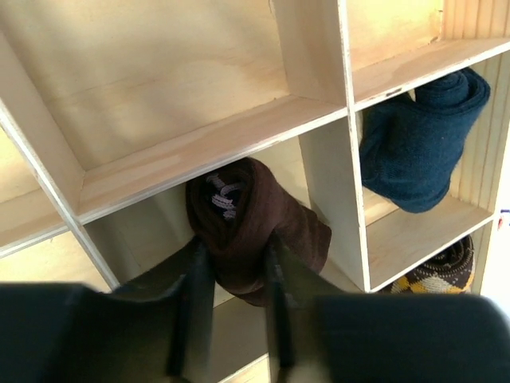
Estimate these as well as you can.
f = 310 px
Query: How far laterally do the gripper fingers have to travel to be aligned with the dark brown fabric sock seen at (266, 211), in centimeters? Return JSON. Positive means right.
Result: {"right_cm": 1.1}
